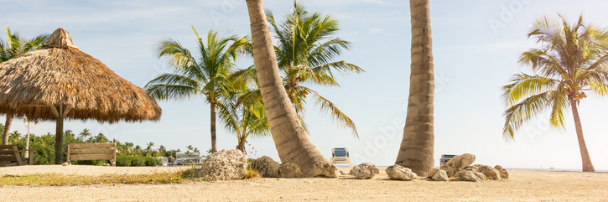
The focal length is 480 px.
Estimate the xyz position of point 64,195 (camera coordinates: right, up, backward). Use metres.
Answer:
(-2.98, -1.19, -6.30)

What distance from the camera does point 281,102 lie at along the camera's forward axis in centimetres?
986

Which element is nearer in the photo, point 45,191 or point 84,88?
point 45,191

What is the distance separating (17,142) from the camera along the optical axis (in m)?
51.1

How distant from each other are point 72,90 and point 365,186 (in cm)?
1063

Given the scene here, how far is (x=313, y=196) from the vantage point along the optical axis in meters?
6.04

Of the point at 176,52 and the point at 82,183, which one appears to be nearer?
the point at 82,183

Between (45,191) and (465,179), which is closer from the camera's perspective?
(45,191)

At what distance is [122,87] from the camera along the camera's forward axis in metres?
16.3

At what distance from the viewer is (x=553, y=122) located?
619 inches

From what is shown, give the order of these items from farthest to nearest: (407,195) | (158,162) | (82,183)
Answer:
(158,162), (82,183), (407,195)

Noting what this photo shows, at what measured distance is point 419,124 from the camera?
9.80 metres

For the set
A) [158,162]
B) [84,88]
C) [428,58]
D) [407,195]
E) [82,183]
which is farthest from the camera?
[158,162]

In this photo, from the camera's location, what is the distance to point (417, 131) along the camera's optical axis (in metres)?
9.79

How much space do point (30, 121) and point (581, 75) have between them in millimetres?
20272

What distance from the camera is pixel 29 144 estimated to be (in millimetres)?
28217

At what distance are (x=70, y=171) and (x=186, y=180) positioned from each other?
458cm

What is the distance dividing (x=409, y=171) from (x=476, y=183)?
126cm

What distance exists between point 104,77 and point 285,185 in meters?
10.7

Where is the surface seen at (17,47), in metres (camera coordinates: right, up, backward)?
(-14.01, 2.62, -25.08)

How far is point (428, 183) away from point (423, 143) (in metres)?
1.91

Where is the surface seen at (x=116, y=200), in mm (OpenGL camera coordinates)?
(-2146, -1150, -5730)

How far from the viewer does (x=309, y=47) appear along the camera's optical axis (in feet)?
55.3
